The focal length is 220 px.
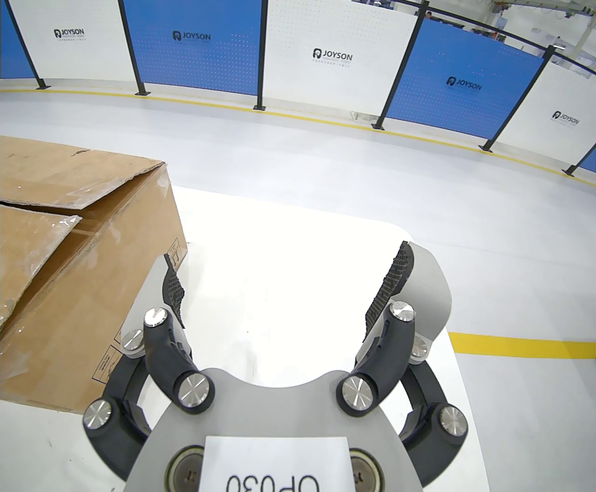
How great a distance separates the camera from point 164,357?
7.2cm

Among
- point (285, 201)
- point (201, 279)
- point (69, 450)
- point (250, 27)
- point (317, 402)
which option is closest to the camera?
point (317, 402)

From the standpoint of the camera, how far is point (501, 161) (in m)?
2.389

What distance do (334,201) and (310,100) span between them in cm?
167.4

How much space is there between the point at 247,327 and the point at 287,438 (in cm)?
26.2

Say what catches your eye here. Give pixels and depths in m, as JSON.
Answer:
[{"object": "box", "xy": [69, 242], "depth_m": 0.170}]

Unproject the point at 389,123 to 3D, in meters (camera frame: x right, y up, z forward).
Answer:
(1.270, 1.372, 2.648)

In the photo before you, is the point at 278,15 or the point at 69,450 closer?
the point at 69,450

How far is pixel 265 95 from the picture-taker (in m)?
2.574

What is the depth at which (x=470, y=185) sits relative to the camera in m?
1.909

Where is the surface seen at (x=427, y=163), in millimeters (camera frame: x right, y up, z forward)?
(1393, 712, 2107)

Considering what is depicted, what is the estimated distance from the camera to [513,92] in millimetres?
2182

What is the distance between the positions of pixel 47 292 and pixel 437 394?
0.225m

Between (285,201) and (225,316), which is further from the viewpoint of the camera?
(285,201)

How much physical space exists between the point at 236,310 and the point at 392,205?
5.105ft

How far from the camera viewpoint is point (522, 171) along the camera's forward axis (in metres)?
2.283

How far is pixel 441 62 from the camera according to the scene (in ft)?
6.961

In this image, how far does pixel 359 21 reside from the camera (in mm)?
1994
